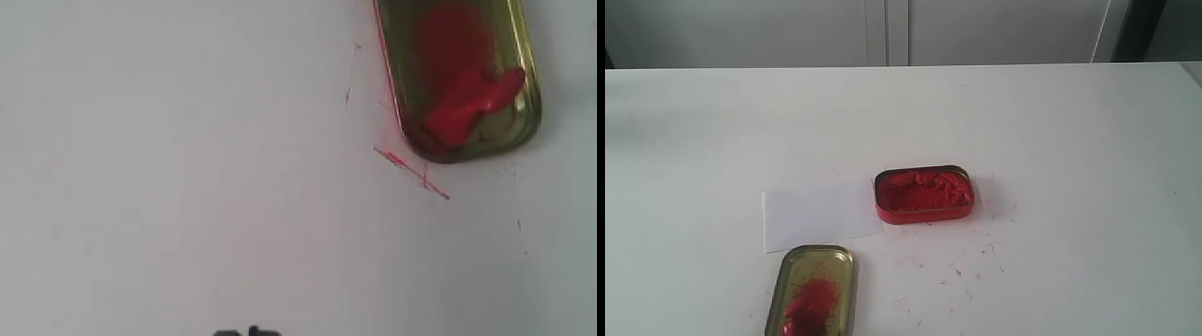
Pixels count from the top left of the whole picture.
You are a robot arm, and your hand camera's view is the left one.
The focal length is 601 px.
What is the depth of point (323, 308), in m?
0.319
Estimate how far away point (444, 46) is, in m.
0.339
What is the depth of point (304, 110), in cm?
32.8
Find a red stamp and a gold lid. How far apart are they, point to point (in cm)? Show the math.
Red stamp: at (472, 99), depth ≈ 30.9 cm
Gold lid: at (410, 10), depth ≈ 33.8 cm
Difference in the image plane ≈ 6.0 cm
Depth difference = 33.8 - 30.9 = 2.9 cm
Total distance = √(difference in the image plane² + depth difference²) = √(6.0² + 2.9²) = 6.7 cm
